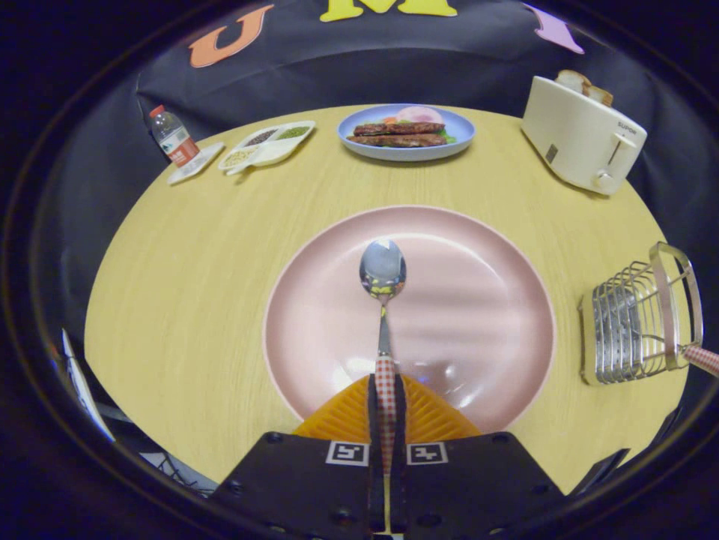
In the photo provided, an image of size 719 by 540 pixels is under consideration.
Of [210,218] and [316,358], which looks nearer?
[316,358]

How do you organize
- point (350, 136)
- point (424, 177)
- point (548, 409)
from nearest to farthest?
1. point (548, 409)
2. point (424, 177)
3. point (350, 136)

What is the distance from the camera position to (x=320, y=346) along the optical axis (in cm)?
15.6

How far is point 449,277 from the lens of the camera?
171 mm

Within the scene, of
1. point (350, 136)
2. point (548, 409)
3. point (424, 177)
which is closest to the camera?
point (548, 409)

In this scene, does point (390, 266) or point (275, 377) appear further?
point (390, 266)

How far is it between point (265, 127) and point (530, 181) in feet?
1.80

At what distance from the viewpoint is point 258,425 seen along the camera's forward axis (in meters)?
0.13

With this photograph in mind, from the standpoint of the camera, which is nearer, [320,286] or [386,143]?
[320,286]

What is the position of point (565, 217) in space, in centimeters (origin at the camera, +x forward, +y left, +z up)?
(19.4, -23.2, 7.3)

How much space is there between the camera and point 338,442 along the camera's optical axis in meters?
0.06

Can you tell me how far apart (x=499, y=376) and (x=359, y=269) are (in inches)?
5.27

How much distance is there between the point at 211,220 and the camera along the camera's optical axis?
266mm

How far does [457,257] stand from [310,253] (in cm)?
11.3

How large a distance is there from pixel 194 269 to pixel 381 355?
0.747ft

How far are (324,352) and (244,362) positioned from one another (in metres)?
0.07

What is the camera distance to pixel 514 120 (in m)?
0.36

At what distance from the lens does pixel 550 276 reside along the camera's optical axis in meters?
0.16

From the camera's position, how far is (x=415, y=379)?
13.7 cm

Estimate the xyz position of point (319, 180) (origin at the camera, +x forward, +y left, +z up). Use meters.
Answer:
(0.268, 0.051, 0.122)

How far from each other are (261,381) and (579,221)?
0.37 m

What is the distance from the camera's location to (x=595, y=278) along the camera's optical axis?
14.9cm

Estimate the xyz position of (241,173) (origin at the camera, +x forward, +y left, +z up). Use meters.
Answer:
(0.317, 0.191, 0.171)
